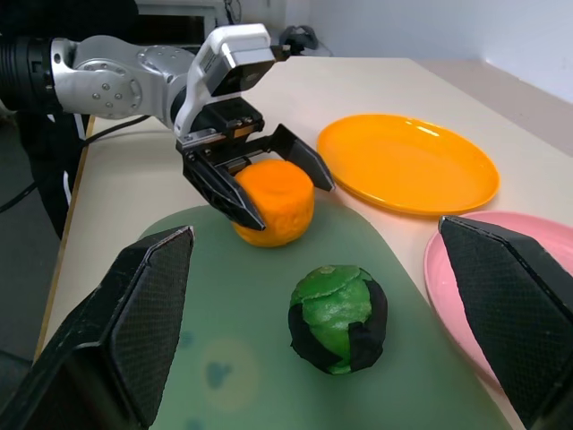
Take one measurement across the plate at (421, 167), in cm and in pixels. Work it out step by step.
Real size: about 19.9 cm
Edges: (317, 145), (498, 184)
Size in the image = sqrt((498 - 317)^2 + (184 - 145)^2) = 185 px
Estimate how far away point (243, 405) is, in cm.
19.9
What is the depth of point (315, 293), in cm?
19.2
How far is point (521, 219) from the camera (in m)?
0.324
